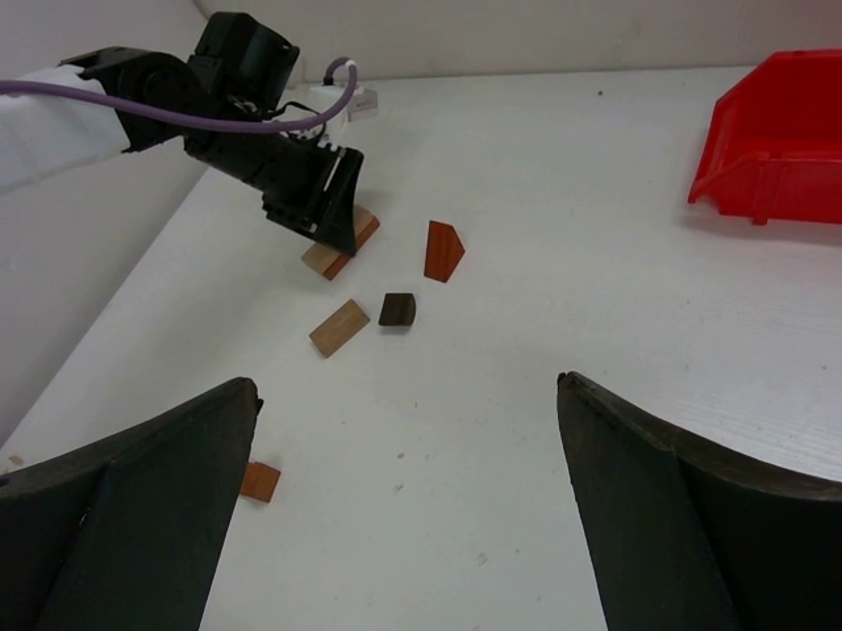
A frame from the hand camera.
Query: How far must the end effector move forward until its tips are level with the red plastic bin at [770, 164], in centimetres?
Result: Approx. 24.4 cm.
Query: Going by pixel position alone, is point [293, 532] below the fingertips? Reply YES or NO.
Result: YES.
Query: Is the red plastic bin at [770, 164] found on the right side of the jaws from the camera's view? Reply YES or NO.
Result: YES.
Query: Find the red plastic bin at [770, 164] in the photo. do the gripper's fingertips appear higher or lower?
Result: Lower.
